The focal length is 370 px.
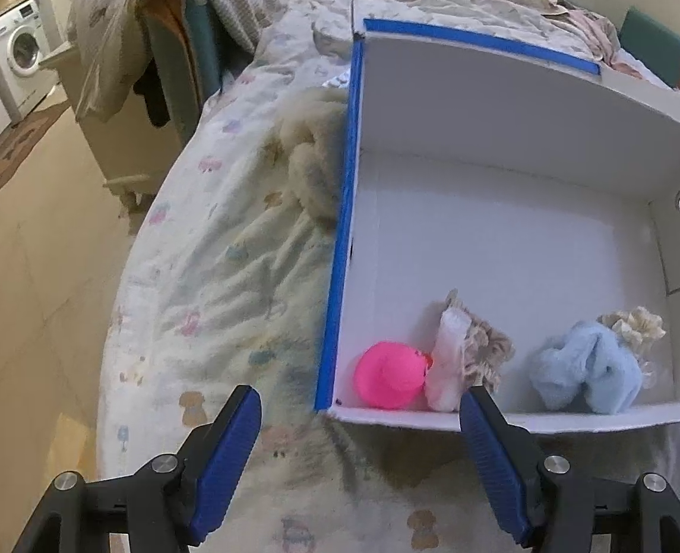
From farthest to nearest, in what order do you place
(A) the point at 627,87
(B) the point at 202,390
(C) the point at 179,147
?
(C) the point at 179,147, (A) the point at 627,87, (B) the point at 202,390

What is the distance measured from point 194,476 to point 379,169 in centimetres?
28.2

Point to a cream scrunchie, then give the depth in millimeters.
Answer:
(635, 326), 211 millimeters

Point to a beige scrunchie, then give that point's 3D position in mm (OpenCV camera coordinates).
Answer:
(474, 356), at (85, 50, 215)

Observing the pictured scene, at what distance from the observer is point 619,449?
0.203 meters

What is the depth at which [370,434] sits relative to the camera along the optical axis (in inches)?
8.77

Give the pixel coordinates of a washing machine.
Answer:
[23, 47]

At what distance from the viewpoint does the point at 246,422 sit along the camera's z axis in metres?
0.100

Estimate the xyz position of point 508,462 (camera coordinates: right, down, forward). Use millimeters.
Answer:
(40, 44, 72)

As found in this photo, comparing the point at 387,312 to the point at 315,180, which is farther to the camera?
the point at 315,180

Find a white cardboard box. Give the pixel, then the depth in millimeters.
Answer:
(513, 98), 228 millimeters

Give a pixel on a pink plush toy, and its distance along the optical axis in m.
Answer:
(391, 374), 0.214 m

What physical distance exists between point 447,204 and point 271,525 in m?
0.275

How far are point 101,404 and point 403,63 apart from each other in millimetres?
332

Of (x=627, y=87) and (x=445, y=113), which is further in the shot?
(x=627, y=87)

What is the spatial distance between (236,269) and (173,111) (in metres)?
0.372

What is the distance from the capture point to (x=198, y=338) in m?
0.257

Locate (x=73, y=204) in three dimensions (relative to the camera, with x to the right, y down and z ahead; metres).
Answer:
(-0.962, -0.269, 1.049)

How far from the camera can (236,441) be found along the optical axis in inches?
3.58

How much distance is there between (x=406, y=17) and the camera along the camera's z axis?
697 millimetres

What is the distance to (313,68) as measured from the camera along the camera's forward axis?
1.639ft

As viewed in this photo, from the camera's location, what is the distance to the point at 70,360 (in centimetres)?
74.3
